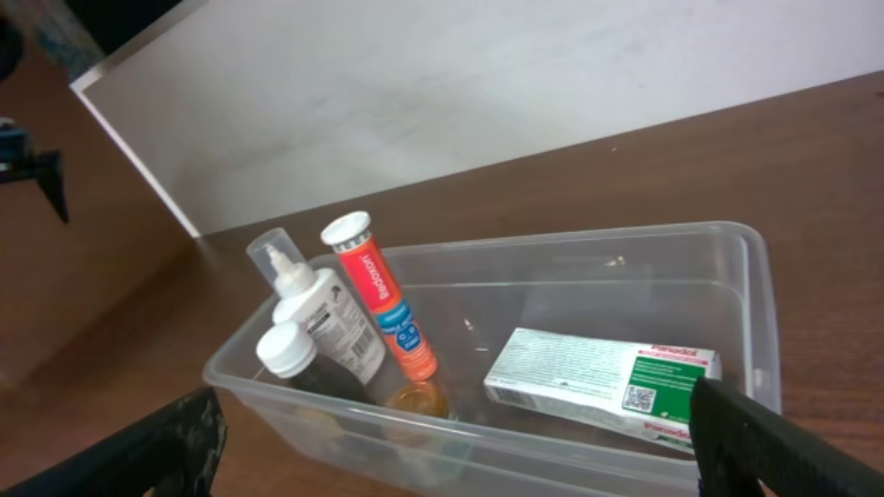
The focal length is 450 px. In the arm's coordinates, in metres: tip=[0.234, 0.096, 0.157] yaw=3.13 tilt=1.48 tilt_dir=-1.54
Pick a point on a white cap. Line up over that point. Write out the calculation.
White cap: pixel (287, 354)
Going straight down, the gripper lands: below the image
Error right in the image ~ -0.122 m
Error up in the image ~ 0.128 m
Image right, in the arm's axes = (cos(yaw), sin(yaw)) = (cos(3.13), sin(3.13)) = (-1.000, 0.012)
Image up, in the arm's axes = (-sin(yaw), cos(yaw)) = (-0.012, -1.000)
Move = error right * image right + error up * image up = -0.122 * (-1.000, 0.012) + 0.128 * (-0.012, -1.000) = (0.120, -0.129) m
New position = tip + move = (0.234, 0.096) + (0.120, -0.129) = (0.354, -0.033) m
Length of the move = sqrt(0.120**2 + (-0.129)**2) = 0.176 m
Lined up before moving (within 0.02 m)? 0.176 >= 0.02, so no
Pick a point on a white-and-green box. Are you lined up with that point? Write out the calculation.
White-and-green box: pixel (601, 380)
Going straight down, the gripper lands: below the image
Error right in the image ~ 0.040 m
Error up in the image ~ 0.112 m
Image right, in the arm's axes = (cos(yaw), sin(yaw)) = (cos(3.13), sin(3.13)) = (-1.000, 0.012)
Image up, in the arm's axes = (-sin(yaw), cos(yaw)) = (-0.012, -1.000)
Move = error right * image right + error up * image up = 0.040 * (-1.000, 0.012) + 0.112 * (-0.012, -1.000) = (-0.041, -0.112) m
New position = tip + move = (0.234, 0.096) + (-0.041, -0.112) = (0.193, -0.016) m
Length of the move = sqrt((-0.041)**2 + (-0.112)**2) = 0.119 m
Lined up (within 0.02 m)? 0.119 >= 0.02, so no
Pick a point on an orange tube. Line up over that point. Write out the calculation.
Orange tube: pixel (383, 307)
Going straight down, the gripper lands: below the image
Error right in the image ~ -0.083 m
Error up in the image ~ 0.188 m
Image right, in the arm's axes = (cos(yaw), sin(yaw)) = (cos(3.13), sin(3.13)) = (-1.000, 0.012)
Image up, in the arm's axes = (-sin(yaw), cos(yaw)) = (-0.012, -1.000)
Move = error right * image right + error up * image up = -0.083 * (-1.000, 0.012) + 0.188 * (-0.012, -1.000) = (0.081, -0.189) m
New position = tip + move = (0.234, 0.096) + (0.081, -0.189) = (0.315, -0.093) m
Length of the move = sqrt(0.081**2 + (-0.189)**2) = 0.206 m
Lined up before moving (within 0.02 m)? 0.206 >= 0.02, so no
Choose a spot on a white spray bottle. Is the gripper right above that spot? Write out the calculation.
White spray bottle: pixel (321, 316)
Going straight down, the gripper lands: below the image
Error right in the image ~ -0.136 m
Error up in the image ~ 0.200 m
Image right, in the arm's axes = (cos(yaw), sin(yaw)) = (cos(3.13), sin(3.13)) = (-1.000, 0.012)
Image up, in the arm's axes = (-sin(yaw), cos(yaw)) = (-0.012, -1.000)
Move = error right * image right + error up * image up = -0.136 * (-1.000, 0.012) + 0.200 * (-0.012, -1.000) = (0.134, -0.202) m
New position = tip + move = (0.234, 0.096) + (0.134, -0.202) = (0.368, -0.106) m
Length of the move = sqrt(0.134**2 + (-0.202)**2) = 0.242 m
Lined up (within 0.02 m)? 0.242 >= 0.02, so no
